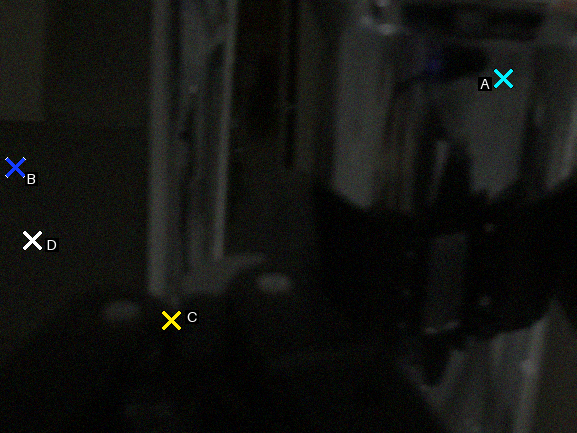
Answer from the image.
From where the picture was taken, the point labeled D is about 277.2 inches away.
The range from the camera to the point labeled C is 4.8 inches.
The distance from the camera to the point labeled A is 5.6 inches.
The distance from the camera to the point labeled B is 276.2 inches.
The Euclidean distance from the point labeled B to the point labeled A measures 281.6 inches.
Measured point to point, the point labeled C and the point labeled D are 281.4 inches apart.
